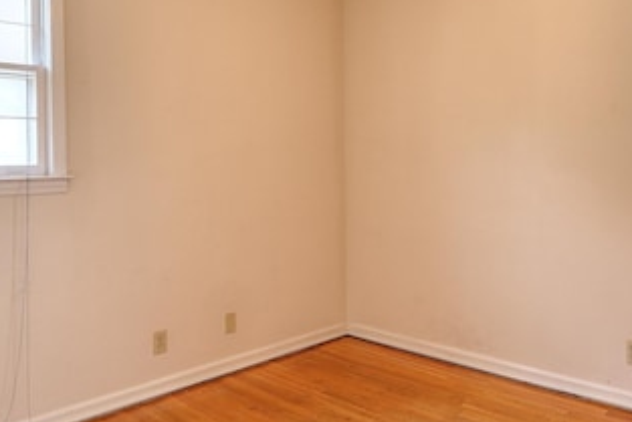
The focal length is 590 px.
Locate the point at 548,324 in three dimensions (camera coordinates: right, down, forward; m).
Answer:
(1.28, 0.62, 3.18)

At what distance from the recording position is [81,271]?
316 centimetres

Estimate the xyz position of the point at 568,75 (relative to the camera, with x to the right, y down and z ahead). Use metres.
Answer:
(1.34, -0.72, 2.95)

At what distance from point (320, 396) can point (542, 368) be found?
48.2 inches

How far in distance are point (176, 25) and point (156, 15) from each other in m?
0.12

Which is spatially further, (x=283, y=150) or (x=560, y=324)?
(x=283, y=150)

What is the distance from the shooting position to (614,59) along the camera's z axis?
2.76 metres

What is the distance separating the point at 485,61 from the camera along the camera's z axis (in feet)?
10.9

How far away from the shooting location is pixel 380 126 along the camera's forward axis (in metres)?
3.99

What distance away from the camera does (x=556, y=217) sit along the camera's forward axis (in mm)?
3083

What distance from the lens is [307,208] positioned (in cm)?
410

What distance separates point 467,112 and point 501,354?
144 centimetres

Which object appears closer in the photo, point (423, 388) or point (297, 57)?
point (423, 388)

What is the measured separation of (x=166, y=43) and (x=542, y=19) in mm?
2060

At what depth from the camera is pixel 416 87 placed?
12.2ft

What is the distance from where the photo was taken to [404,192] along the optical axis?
388 centimetres

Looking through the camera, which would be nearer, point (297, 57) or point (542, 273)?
point (542, 273)

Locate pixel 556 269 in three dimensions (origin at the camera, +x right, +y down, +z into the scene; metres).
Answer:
(1.31, 0.32, 3.11)

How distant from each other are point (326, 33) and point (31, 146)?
1.99 metres

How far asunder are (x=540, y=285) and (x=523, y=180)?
1.93ft

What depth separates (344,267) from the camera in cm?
434
